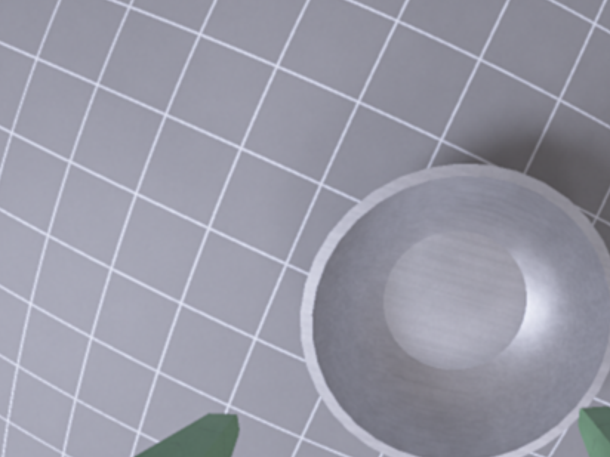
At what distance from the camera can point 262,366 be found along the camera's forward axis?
0.192 m

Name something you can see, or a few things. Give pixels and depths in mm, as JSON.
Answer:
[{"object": "bowl", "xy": [461, 317], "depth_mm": 176}]

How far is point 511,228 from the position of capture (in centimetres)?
16.5

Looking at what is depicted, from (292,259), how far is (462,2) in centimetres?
9.3

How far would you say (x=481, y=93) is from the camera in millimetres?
168

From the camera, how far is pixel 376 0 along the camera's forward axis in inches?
6.65

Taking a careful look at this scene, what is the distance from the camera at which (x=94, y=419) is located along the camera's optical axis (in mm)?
206

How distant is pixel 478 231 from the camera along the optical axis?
0.559ft

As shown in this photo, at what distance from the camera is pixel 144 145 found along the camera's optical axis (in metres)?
0.187

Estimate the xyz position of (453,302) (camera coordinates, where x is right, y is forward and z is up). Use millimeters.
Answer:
(44, 175, -22)

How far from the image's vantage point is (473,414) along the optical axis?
6.67 inches

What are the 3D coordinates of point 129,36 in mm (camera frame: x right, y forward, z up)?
(-57, 182, 61)
